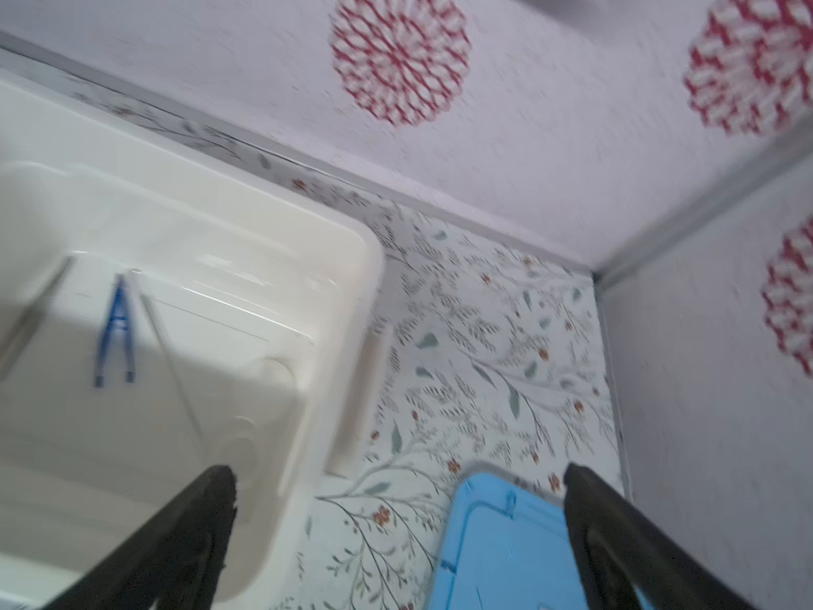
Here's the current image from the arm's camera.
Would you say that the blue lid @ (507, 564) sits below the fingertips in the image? Yes.
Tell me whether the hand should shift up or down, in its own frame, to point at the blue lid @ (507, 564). Down.
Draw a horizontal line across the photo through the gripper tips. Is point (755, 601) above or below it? Below.
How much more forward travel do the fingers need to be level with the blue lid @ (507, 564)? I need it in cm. ~13.3 centimeters.
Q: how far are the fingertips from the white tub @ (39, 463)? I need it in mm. ~358 millimeters.
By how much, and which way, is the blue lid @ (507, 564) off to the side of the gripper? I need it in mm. 109 millimeters to the right.
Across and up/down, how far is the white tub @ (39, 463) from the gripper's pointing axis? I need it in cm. 28.9 centimeters to the left; 16.2 centimeters down.
